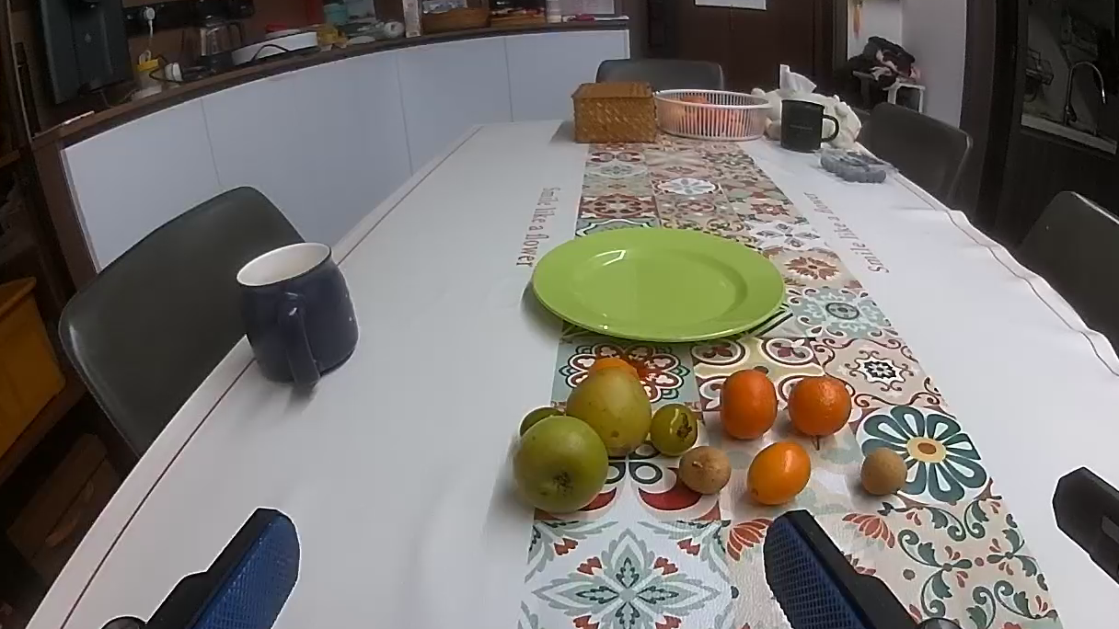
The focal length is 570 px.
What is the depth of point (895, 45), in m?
1.749
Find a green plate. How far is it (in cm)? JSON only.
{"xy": [631, 282], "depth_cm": 50.2}
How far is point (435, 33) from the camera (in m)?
1.933
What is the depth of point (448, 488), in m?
0.315
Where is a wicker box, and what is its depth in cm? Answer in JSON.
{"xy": [611, 112], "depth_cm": 100.2}
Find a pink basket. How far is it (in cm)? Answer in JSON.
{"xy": [683, 112], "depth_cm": 103.9}
